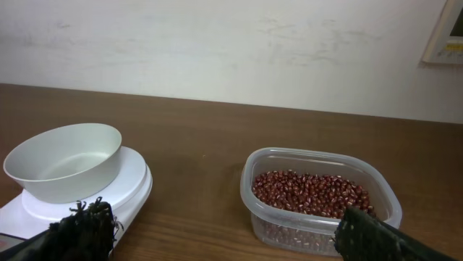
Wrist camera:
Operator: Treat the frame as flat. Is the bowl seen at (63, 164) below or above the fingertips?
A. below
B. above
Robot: B
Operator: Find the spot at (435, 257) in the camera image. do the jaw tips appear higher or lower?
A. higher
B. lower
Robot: A
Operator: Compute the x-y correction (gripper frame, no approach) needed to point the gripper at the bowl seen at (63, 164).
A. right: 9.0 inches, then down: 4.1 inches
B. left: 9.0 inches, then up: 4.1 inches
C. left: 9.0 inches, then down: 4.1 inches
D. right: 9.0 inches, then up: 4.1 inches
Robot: C
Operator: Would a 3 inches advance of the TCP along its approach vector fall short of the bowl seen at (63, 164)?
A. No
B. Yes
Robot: B
